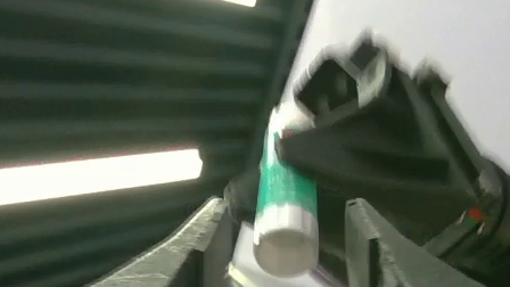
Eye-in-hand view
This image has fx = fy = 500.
Distance from the small white cap at column 286, row 247 to the green-and-white glue stick at column 286, row 213? Report lengths in mm. A rough figure will do.

approx. 10 millimetres

gripper aperture needed for the small white cap? Report lengths in mm. A rough figure will do.

approx. 19 millimetres

What's the z-distance of the small white cap from the camera? Report lengths in mm. A rough figure will do.

approx. 146 millimetres

